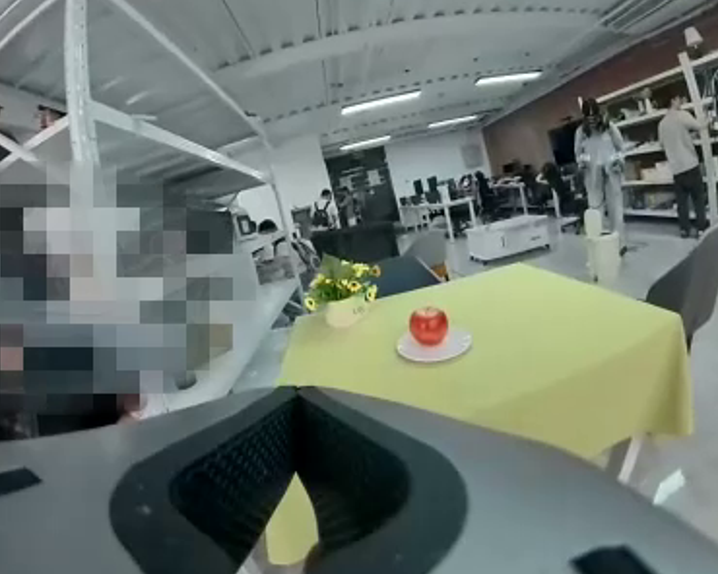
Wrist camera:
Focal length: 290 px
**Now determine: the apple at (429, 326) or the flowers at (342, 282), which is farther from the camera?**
flowers

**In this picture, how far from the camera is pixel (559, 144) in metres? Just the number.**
4.38

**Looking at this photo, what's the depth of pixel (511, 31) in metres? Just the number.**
2.86

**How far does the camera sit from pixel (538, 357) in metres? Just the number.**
0.51

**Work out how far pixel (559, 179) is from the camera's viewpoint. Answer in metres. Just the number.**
4.23

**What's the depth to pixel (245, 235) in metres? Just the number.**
1.70

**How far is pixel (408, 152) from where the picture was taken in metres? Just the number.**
5.08

